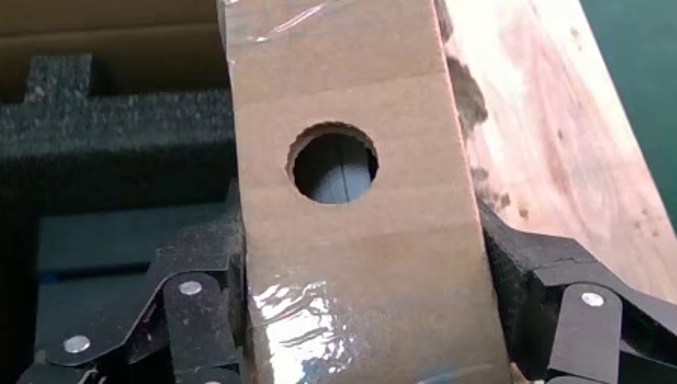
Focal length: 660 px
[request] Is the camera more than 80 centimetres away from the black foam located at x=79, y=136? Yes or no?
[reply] no
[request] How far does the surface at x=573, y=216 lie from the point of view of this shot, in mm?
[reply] Maybe 1113 millimetres.
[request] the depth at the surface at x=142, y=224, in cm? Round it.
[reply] The camera is 45 centimetres from the surface at x=142, y=224.
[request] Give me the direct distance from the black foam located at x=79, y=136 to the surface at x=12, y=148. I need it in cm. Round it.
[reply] 4 centimetres or so.
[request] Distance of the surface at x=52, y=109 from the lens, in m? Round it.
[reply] Around 0.40 metres.
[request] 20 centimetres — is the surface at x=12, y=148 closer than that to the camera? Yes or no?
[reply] no
